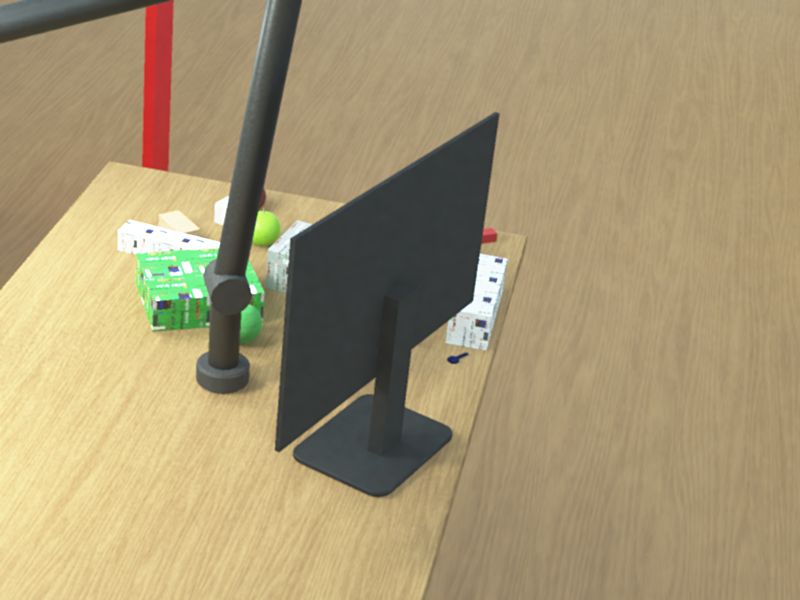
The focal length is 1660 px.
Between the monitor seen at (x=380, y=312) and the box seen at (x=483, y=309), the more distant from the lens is the box.
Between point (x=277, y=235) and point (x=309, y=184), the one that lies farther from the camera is point (x=309, y=184).
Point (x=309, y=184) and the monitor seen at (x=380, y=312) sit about 2.7 meters from each other.
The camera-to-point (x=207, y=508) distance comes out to 2.3 meters.
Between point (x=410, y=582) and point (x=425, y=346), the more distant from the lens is point (x=425, y=346).
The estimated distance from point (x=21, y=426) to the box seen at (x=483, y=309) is 0.8 meters.
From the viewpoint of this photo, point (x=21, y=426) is 2.5 meters away.
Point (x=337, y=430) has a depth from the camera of 2.5 meters.
